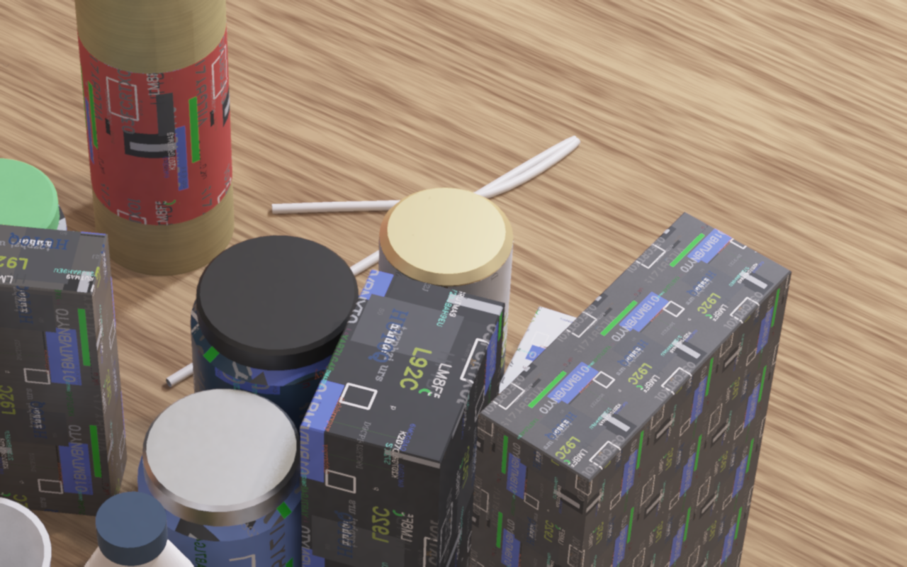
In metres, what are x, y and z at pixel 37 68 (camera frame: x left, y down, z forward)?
(0.240, -0.124, 1.619)

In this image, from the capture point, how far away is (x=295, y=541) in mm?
1313

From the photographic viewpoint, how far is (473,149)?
1.585m

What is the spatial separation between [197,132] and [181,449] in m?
0.217

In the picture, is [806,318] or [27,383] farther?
[806,318]

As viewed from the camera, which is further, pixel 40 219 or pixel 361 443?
pixel 40 219

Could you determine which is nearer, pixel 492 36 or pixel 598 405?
pixel 598 405

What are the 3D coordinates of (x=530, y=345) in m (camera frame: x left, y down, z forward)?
(-0.040, 0.032, 1.449)

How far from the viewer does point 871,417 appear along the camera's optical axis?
4.791 feet

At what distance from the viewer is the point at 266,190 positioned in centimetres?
155.8

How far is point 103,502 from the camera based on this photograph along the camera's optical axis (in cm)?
139.1

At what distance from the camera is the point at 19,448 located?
4.482 feet

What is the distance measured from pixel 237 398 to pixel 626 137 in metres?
0.373

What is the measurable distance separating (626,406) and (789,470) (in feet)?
0.928

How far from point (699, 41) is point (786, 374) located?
0.260m

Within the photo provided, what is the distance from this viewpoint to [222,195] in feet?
4.905

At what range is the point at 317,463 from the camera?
1257mm
